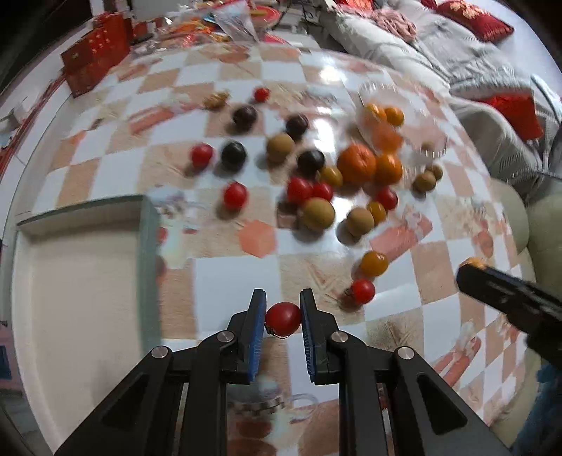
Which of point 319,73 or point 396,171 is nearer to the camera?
point 396,171

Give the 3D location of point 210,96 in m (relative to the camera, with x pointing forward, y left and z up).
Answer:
(0.204, 0.085, 0.167)

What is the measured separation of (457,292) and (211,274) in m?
0.255

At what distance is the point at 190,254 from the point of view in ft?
0.521

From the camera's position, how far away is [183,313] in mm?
143

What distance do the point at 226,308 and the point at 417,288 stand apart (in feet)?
0.565

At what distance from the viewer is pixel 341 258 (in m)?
0.176

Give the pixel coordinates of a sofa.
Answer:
(474, 88)

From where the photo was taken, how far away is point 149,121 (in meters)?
0.198

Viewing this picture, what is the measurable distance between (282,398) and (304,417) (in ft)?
0.088

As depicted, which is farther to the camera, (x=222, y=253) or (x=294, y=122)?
(x=294, y=122)

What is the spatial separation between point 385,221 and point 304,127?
4.89 inches

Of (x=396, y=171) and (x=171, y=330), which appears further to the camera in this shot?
(x=396, y=171)

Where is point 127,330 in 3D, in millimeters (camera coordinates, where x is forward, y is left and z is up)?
(126, 121, -71)

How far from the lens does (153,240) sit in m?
0.141

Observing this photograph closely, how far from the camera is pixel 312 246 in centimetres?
17.6

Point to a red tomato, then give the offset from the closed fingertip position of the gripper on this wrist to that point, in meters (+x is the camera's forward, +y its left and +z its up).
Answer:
[283,319], offset (-0.020, 0.000, -0.008)

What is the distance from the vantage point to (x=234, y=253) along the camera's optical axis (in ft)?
0.540

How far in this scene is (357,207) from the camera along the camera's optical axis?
17.3 centimetres
